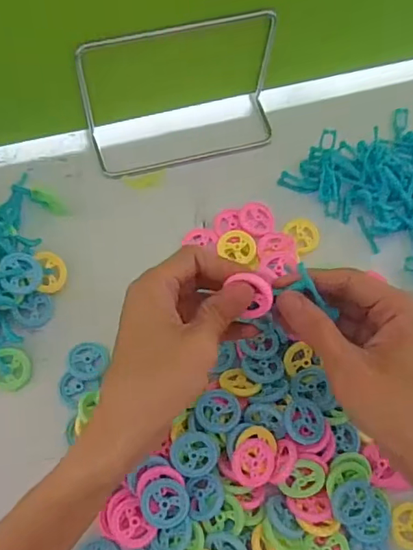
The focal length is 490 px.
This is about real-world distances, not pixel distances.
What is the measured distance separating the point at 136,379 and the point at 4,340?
14.4 cm

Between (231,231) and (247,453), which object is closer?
(247,453)

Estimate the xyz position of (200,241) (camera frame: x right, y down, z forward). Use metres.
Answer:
(-0.006, -0.023, 0.393)

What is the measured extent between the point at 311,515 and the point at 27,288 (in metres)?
0.25

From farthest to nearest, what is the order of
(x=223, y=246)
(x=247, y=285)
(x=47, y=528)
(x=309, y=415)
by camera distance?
(x=223, y=246), (x=309, y=415), (x=247, y=285), (x=47, y=528)

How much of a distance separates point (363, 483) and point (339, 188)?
232 mm

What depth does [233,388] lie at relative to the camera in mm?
330

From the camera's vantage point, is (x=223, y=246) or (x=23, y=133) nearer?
(x=223, y=246)

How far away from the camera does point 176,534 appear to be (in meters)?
0.29

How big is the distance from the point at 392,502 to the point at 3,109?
449mm

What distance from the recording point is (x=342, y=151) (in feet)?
1.40

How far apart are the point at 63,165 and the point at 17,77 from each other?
0.330 feet

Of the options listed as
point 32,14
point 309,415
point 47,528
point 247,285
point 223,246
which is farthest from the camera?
point 32,14

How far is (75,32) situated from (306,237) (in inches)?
11.54

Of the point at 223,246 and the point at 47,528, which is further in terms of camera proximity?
the point at 223,246

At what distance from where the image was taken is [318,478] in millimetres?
301

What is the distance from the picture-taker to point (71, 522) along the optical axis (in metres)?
0.24

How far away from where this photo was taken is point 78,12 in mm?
487

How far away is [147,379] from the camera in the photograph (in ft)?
0.80

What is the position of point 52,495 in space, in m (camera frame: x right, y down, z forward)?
(-0.078, 0.111, 0.230)

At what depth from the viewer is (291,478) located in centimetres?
30.2

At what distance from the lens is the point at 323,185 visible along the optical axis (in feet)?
1.37

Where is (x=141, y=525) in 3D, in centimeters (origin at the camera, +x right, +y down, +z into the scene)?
(-4.1, 15.9, 28.9)
